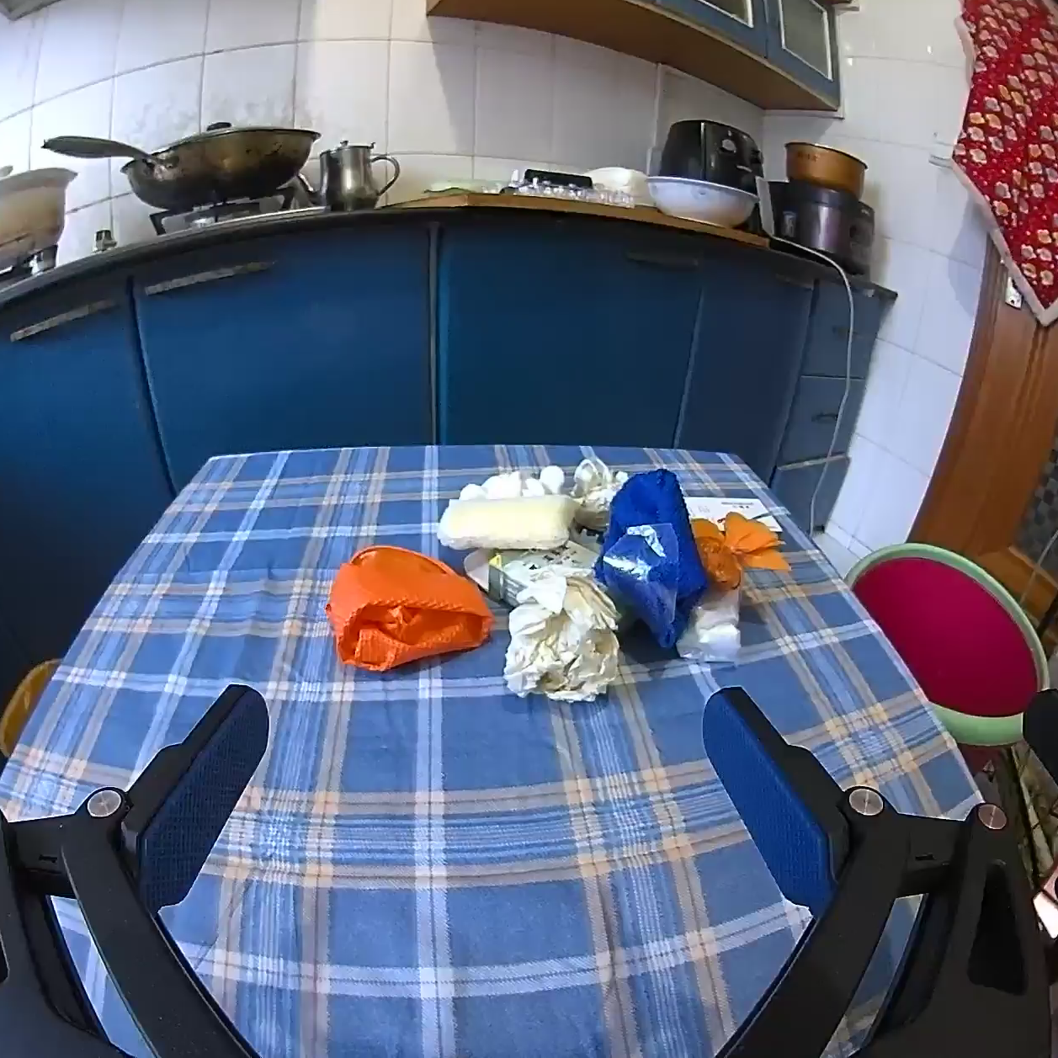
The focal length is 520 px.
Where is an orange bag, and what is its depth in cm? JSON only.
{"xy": [396, 608], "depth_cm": 26.4}
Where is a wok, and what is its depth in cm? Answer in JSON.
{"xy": [223, 162], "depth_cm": 51.6}
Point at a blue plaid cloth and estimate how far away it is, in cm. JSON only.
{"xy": [443, 862], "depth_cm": 18.5}
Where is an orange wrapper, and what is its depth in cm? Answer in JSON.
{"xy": [733, 546], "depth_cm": 28.8}
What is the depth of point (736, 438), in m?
1.008
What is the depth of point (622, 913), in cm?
16.4
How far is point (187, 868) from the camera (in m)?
0.063
